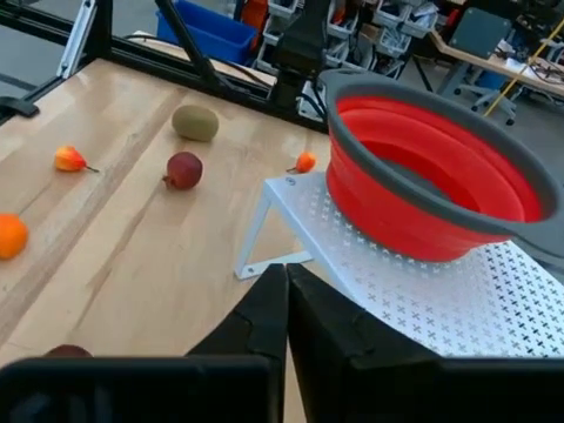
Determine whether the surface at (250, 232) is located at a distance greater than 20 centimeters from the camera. yes
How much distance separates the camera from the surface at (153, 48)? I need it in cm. Somewhere near 73.4 centimeters.
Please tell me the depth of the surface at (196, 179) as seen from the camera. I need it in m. Depth: 0.490 meters.
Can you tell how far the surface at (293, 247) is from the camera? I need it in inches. About 19.2 inches from the camera.
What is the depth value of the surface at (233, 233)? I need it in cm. 47.3 centimeters from the camera.
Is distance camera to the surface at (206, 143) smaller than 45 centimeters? no
